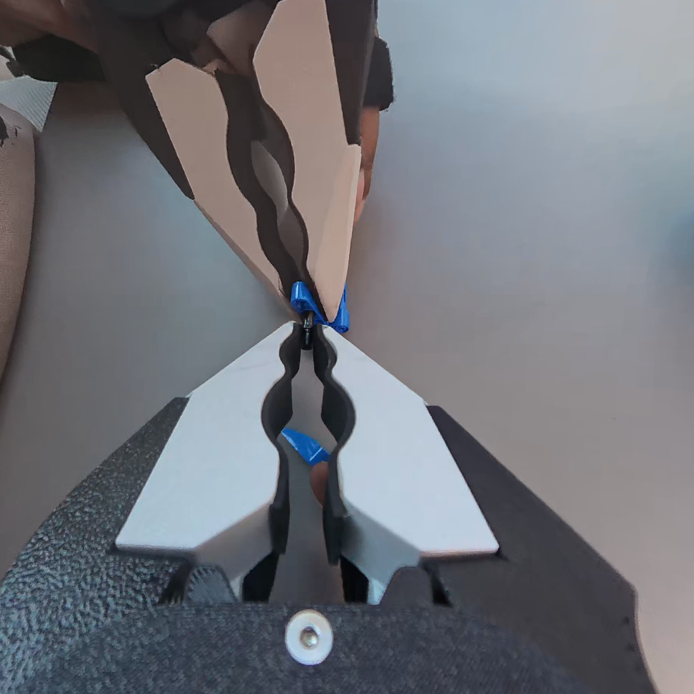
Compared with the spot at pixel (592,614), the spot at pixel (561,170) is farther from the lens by 0.135 m.
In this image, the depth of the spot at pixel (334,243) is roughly 0.144 m.
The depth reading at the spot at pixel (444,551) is 0.064 m.
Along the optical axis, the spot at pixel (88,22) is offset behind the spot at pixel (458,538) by 0.155 m.
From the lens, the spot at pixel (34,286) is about 0.201 m away.
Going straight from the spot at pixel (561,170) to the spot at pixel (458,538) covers 0.186 m.
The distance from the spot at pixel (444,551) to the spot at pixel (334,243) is 0.108 m.
